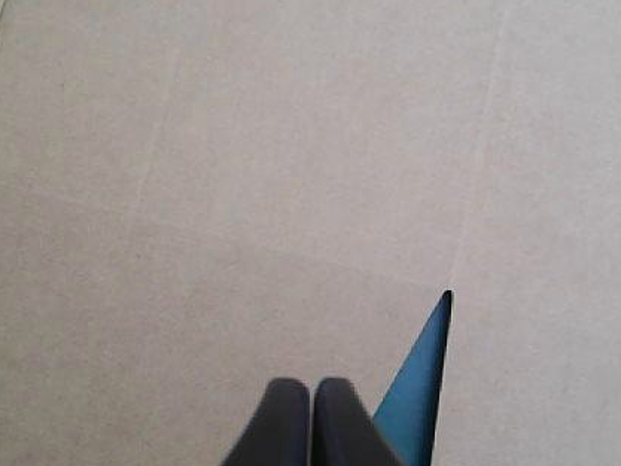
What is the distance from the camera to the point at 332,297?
265mm

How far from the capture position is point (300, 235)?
0.879 feet

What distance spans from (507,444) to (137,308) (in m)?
0.138

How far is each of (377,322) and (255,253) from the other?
0.166ft

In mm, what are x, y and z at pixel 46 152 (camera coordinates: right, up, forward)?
(-97, 30, 270)

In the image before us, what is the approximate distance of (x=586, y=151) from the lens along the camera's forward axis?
27.5 cm

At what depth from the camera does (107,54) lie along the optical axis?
0.908 ft

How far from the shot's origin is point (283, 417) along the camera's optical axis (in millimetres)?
102

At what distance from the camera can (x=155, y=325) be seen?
26.2 cm

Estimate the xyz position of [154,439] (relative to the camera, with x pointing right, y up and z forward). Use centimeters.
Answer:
(-5.4, -7.2, 25.5)

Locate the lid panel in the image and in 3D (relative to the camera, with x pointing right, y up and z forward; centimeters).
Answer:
(274, 139), at (-1.3, 3.5, 27.3)

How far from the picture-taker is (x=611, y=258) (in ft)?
0.884

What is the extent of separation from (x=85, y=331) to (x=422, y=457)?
12.7 cm

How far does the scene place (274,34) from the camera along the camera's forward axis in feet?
0.918

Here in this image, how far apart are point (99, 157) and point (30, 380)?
0.273 ft
